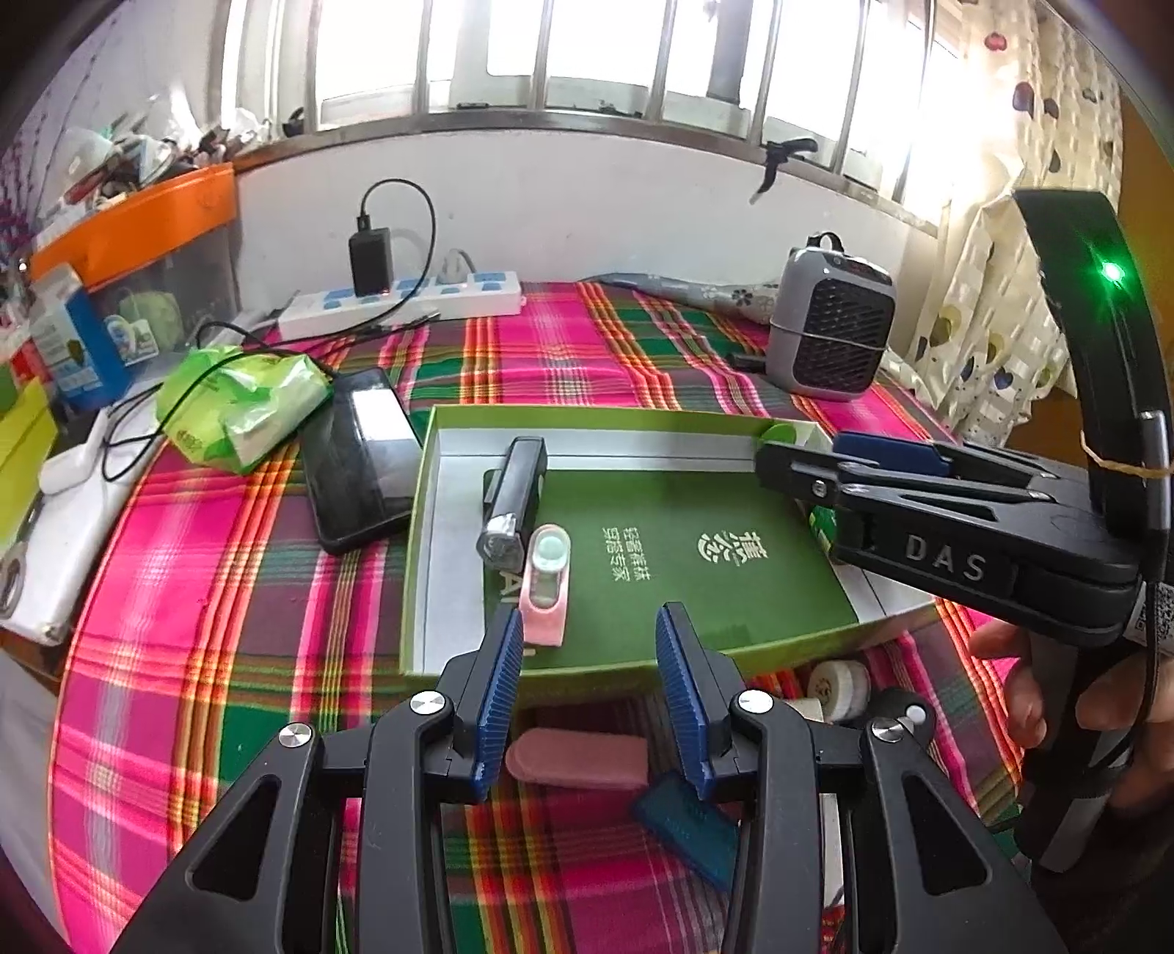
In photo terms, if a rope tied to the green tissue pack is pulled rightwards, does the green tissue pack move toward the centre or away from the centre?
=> Toward the centre.
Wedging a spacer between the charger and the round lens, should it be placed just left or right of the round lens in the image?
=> Left.
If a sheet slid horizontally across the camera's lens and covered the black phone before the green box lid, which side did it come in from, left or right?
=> Left.
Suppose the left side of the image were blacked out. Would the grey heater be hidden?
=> No.
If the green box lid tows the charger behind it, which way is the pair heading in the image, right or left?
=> Right.
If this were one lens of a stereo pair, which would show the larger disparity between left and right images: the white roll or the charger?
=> The white roll.
